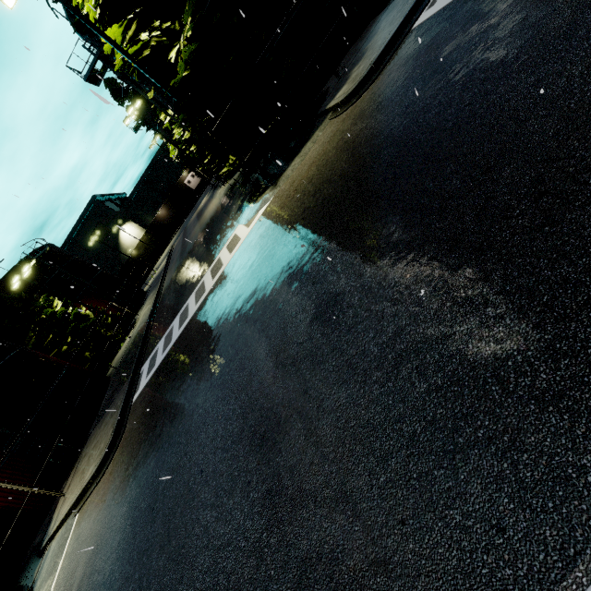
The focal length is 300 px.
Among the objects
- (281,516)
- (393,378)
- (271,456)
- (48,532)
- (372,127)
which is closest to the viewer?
(393,378)

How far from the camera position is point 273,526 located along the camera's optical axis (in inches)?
142

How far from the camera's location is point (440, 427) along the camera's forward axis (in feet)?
8.89

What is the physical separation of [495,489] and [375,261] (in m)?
3.20

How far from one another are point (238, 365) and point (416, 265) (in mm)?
4443

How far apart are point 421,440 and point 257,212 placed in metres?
11.8

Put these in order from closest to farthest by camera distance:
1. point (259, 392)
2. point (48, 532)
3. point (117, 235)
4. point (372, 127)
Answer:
point (259, 392) → point (372, 127) → point (48, 532) → point (117, 235)

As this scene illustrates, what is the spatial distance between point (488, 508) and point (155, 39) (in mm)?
15754

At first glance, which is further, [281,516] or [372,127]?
[372,127]

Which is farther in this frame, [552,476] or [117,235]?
[117,235]

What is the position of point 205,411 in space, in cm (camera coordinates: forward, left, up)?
(682, 208, -268)

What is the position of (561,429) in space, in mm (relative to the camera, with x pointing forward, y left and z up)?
(2076, -1872, -944)

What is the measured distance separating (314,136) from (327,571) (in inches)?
493

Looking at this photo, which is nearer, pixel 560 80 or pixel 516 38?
pixel 560 80

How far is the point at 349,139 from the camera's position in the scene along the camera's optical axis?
8.53 metres

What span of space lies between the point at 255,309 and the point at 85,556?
8315 mm

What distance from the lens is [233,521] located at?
423 centimetres

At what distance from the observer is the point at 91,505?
10.1 meters

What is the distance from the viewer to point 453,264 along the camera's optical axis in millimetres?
3500

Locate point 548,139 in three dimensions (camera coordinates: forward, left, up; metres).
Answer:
(3.36, -2.87, 1.77)

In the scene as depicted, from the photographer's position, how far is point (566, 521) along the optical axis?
1.85 metres

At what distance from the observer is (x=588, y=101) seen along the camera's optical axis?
3.21m

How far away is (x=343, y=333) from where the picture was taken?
4.41 m
